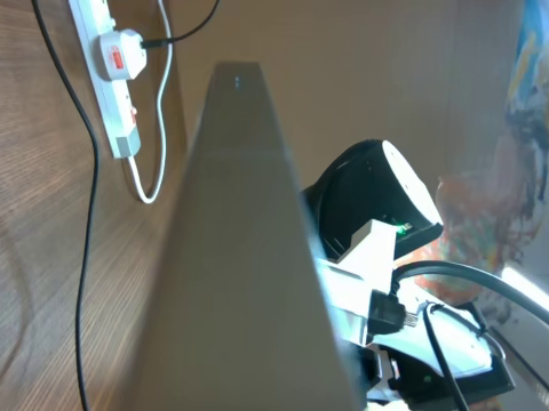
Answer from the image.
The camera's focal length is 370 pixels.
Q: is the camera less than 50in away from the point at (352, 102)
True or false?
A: true
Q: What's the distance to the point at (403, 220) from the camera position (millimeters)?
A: approx. 203mm
